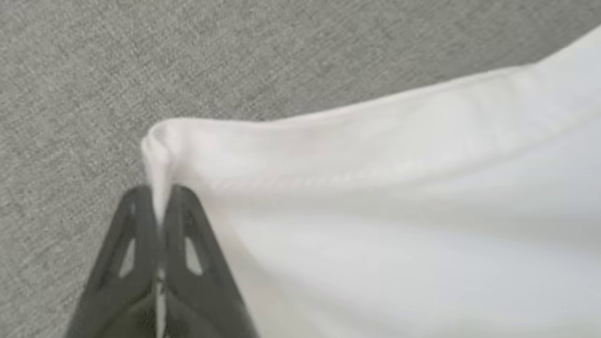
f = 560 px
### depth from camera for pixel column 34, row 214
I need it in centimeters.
Approximately 13.1 cm.

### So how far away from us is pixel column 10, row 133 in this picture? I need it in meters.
Approximately 0.134 m.

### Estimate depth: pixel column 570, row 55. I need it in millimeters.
Approximately 166 mm.

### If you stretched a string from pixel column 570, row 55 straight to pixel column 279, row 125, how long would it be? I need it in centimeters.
Approximately 8.1 cm.

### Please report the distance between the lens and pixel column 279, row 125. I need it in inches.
Approximately 5.6 in.

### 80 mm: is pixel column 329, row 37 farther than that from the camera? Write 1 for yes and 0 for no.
1

